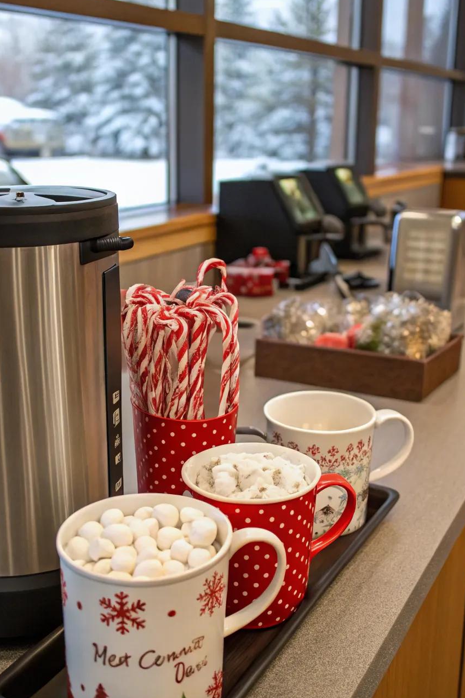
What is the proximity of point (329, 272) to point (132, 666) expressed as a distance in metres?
1.74

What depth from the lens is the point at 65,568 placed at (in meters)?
0.46

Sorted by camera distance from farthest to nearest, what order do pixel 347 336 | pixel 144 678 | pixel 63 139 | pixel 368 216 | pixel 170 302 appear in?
pixel 368 216 > pixel 63 139 > pixel 347 336 > pixel 170 302 > pixel 144 678

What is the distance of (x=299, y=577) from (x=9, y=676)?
22 cm

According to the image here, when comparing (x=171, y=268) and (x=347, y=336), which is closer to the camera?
(x=347, y=336)

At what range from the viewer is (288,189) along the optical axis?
2168 mm

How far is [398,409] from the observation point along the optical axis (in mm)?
1121

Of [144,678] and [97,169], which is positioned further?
[97,169]

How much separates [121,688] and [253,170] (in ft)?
7.94

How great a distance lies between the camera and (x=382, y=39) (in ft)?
11.5

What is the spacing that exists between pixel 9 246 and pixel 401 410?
743mm

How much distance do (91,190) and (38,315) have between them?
15 centimetres

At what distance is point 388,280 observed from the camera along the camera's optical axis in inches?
69.8

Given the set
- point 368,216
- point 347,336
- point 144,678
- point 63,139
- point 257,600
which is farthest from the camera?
point 368,216

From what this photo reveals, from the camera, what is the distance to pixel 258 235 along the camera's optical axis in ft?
7.14

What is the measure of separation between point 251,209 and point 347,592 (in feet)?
5.26

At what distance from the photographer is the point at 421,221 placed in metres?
1.58

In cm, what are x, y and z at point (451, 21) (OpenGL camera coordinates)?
(139, 209, -499)

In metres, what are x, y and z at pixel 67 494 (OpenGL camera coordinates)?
(-0.12, -0.10, -0.56)

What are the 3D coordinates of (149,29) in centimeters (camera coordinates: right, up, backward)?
(-22, 84, -207)

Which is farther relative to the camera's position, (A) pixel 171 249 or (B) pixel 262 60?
(B) pixel 262 60

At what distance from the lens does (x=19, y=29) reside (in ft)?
5.64

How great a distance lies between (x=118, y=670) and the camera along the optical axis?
0.46 meters
